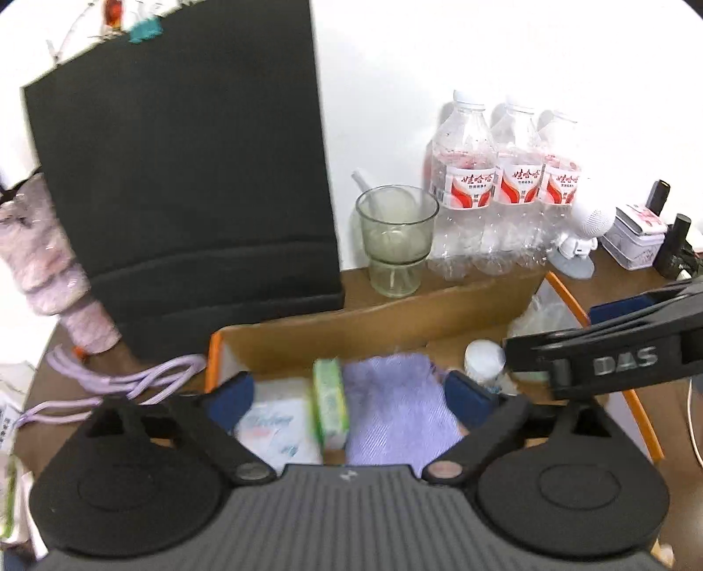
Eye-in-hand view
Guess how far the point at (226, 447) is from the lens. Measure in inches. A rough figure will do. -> Roughly 3 inches.
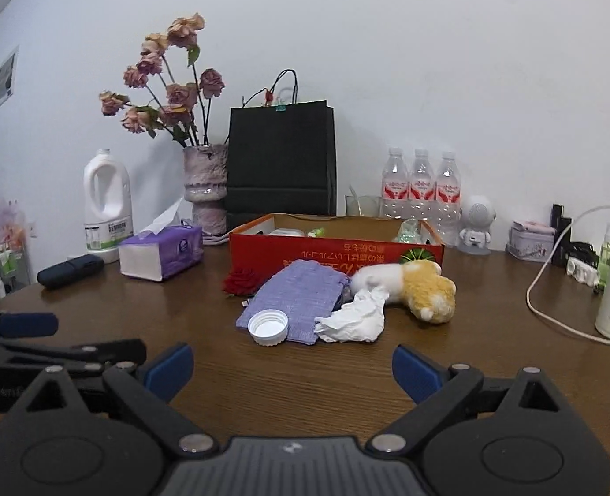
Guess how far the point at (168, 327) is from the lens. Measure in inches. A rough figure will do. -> Roughly 14 inches.
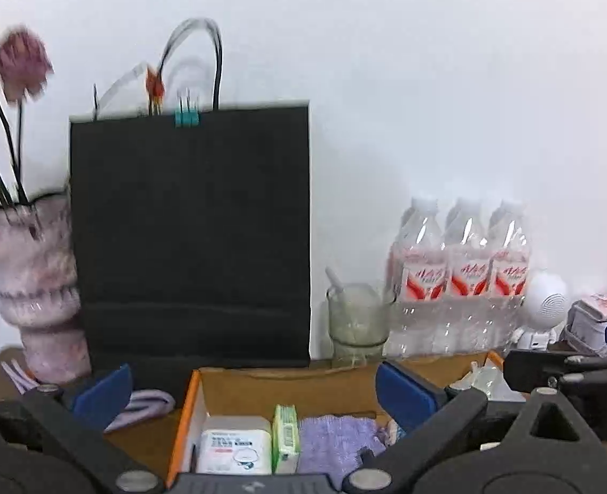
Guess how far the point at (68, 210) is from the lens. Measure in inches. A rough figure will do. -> Roughly 16 inches.
